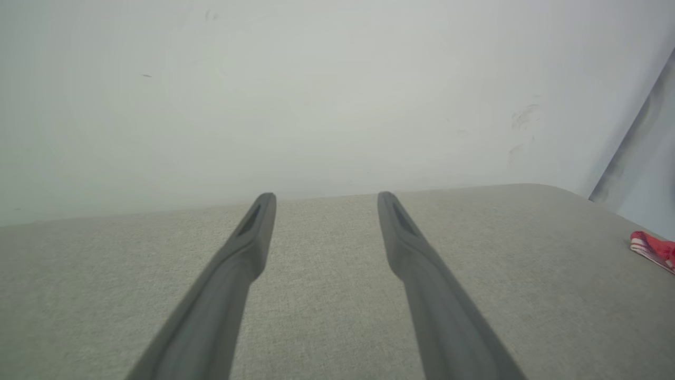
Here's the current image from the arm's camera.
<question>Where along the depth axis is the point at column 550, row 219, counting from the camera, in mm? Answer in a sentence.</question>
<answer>Looking through the camera, the point at column 550, row 219 is about 401 mm away.</answer>
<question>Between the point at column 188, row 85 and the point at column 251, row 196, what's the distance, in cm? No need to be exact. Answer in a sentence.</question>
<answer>The point at column 188, row 85 and the point at column 251, row 196 sit about 24 cm from each other.</answer>
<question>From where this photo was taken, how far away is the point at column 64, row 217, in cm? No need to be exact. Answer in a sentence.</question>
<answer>Looking through the camera, the point at column 64, row 217 is about 47 cm away.</answer>
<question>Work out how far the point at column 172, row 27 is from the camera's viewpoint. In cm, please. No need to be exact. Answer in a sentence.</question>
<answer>Seen from the camera, the point at column 172, row 27 lies at a depth of 39 cm.</answer>
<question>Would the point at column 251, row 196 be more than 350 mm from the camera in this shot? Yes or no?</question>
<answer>yes</answer>
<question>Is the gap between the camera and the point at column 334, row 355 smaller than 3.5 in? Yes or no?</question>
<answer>no</answer>
